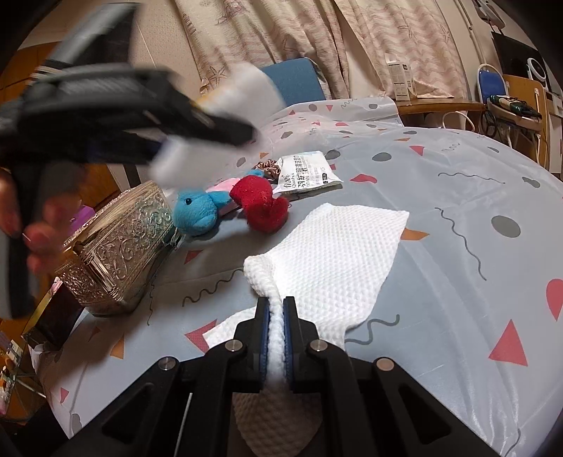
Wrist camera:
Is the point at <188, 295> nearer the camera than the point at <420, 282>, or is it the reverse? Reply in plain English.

From the camera's viewpoint, the closer of the point at <188, 295> and the point at <420, 282> is the point at <420, 282>.

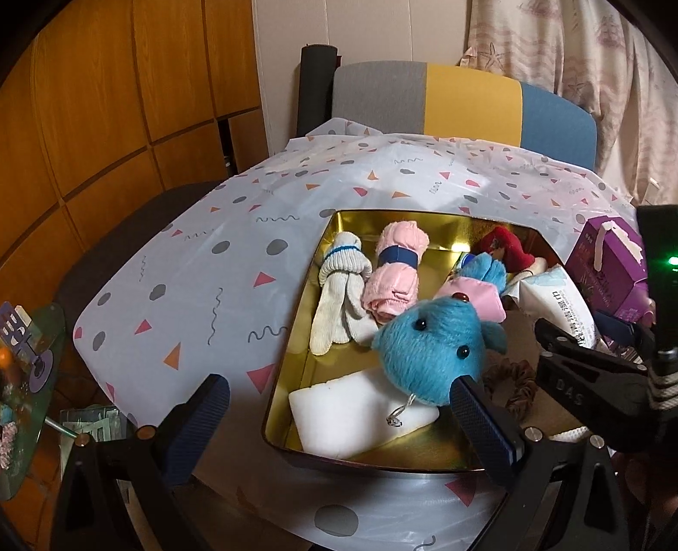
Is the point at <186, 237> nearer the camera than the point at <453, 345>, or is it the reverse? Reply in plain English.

From the camera's viewpoint, the closer of the point at <186, 237> and the point at <453, 345> is the point at <453, 345>.

